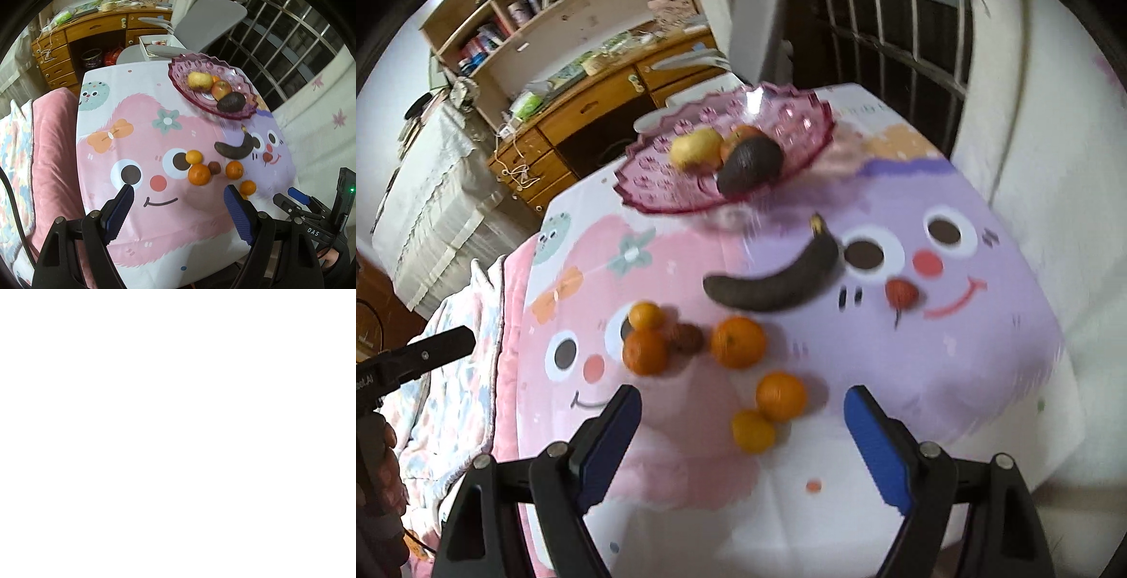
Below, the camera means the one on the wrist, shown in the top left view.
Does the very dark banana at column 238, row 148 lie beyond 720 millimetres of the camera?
no

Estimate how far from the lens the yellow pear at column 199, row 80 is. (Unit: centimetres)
32.8 centimetres

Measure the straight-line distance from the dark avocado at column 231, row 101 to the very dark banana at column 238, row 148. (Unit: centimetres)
11.8 centimetres

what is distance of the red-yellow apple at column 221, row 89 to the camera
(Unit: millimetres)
340 millimetres

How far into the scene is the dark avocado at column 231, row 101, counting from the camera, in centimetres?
31.2 centimetres

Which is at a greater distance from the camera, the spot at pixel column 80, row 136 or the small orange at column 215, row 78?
the small orange at column 215, row 78

